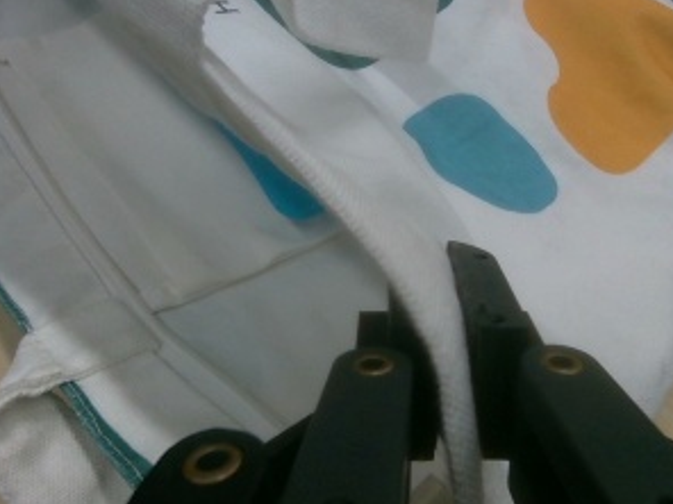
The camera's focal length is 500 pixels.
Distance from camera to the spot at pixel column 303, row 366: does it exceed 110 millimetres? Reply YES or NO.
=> YES
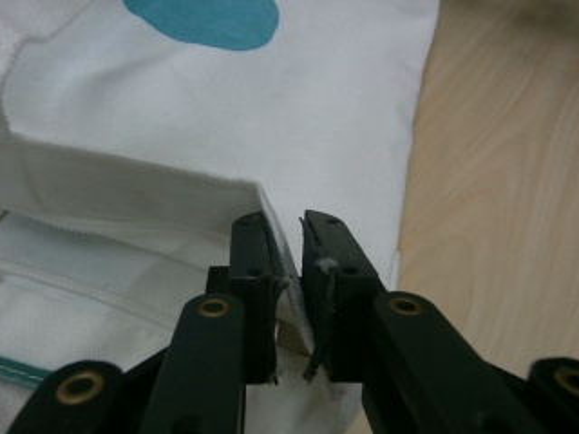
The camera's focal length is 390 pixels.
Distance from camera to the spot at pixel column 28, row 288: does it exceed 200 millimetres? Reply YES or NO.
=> NO
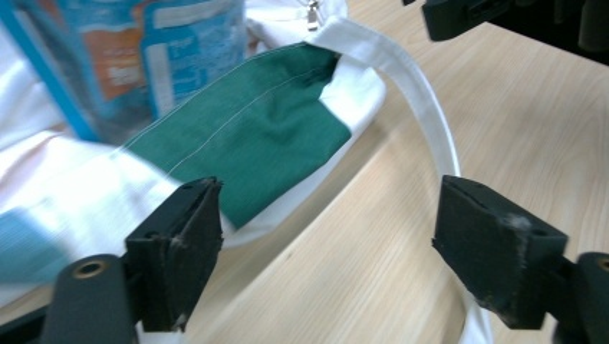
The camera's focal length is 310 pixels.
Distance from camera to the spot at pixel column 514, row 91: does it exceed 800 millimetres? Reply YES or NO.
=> NO
